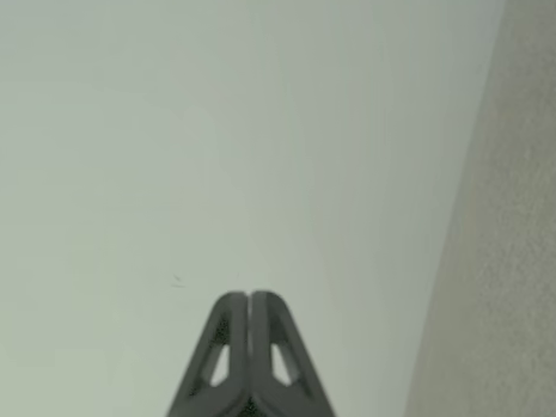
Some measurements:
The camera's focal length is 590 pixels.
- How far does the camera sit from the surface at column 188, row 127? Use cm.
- 53.5cm
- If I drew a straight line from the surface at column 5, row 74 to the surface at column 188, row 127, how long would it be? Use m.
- 0.165m
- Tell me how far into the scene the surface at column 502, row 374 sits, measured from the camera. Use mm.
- 280mm
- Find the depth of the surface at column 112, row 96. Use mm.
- 523mm
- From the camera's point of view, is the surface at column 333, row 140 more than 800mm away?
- No
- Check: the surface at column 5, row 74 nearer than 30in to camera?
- Yes
